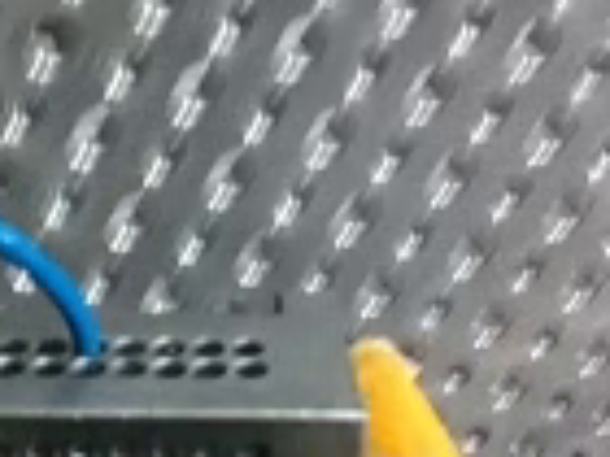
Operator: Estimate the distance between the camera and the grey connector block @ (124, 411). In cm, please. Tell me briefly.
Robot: About 11.1 centimeters.
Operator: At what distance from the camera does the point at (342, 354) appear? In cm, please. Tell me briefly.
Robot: Close to 12.1 centimeters.
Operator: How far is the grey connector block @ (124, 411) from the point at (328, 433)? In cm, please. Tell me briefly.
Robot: 1.8 centimeters or so.
